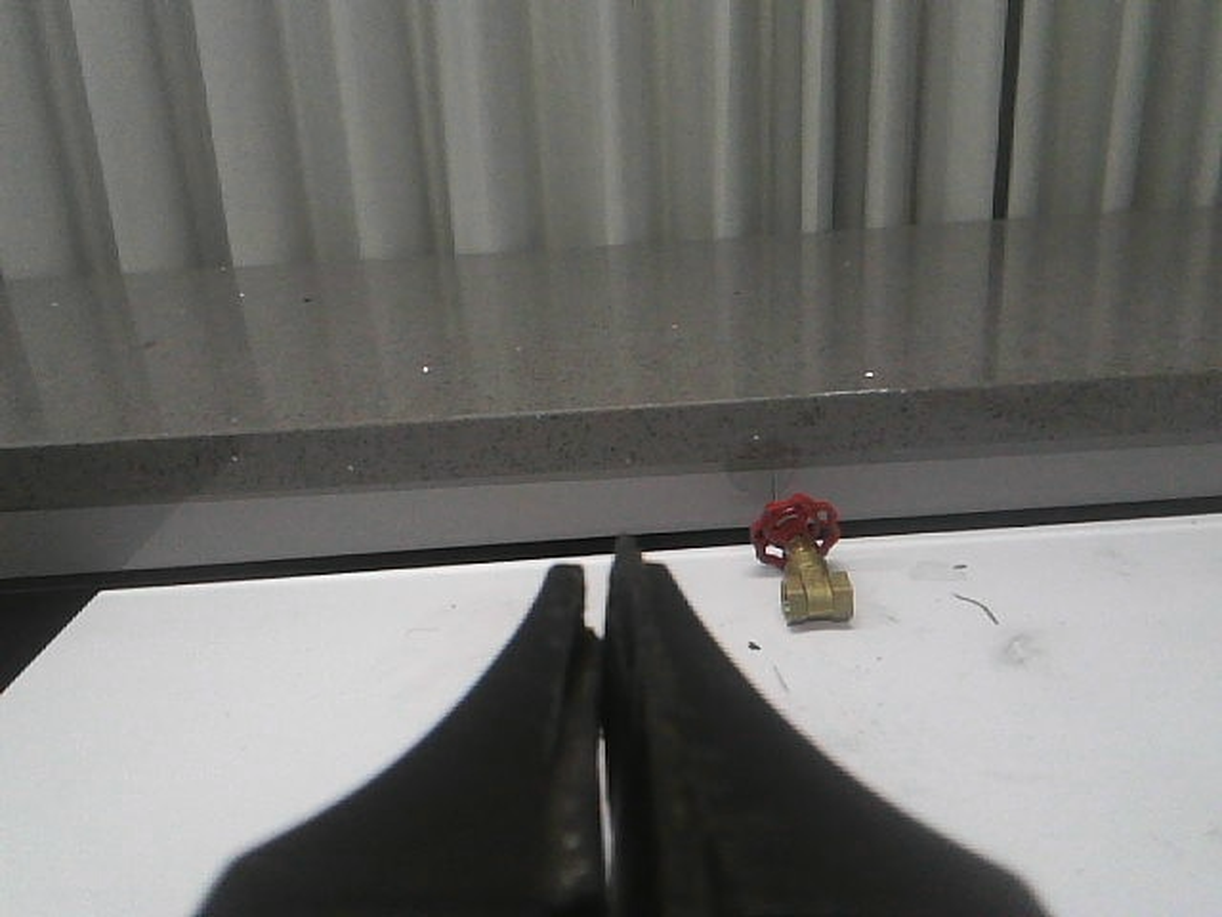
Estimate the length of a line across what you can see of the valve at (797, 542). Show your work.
Physical span: about 7.1 cm
Edge pixels: (789, 497), (812, 619)
Span in pixels = sqrt((812 - 789)^2 + (619 - 497)^2) = 124 px
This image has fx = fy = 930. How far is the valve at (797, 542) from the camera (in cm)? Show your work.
Distance from the camera = focal length * physical span / span in pixels = 930 * 7.1 / 124 = 53.2 cm
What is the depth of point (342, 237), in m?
1.18
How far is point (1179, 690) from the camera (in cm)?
42.6
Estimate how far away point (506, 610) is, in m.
0.53
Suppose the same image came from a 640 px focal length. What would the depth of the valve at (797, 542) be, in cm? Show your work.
Distance from the camera = focal length * physical span / span in pixels = 640 * 7.1 / 124 = 36.6 cm
